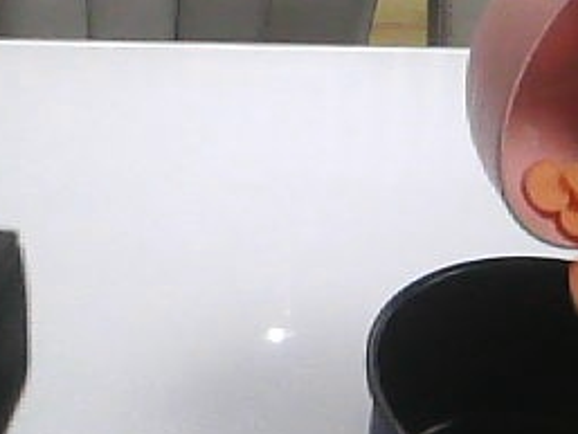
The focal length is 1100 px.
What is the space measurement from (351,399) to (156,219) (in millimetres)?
200

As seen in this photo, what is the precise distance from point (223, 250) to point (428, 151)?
0.203m

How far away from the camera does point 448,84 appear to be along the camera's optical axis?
0.909m

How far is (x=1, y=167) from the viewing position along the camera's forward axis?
743mm

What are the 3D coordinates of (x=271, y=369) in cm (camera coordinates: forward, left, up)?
(57.3, 0.8, -7.5)

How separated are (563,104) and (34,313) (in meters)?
0.314

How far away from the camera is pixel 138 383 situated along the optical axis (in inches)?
22.06

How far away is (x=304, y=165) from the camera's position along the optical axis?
77.2cm

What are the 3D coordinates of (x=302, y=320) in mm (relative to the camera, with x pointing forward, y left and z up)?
(611, -8, -55)

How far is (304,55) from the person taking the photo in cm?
94.7

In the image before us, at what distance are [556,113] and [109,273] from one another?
309mm

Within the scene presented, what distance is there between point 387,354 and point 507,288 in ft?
0.250

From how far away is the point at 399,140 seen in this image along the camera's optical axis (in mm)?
812

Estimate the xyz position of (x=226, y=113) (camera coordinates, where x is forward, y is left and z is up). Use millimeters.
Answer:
(835, 48, 78)

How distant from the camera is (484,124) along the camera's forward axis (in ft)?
1.206

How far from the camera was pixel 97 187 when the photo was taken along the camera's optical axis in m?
0.727

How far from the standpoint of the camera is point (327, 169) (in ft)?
2.518

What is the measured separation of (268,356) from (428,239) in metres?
0.157
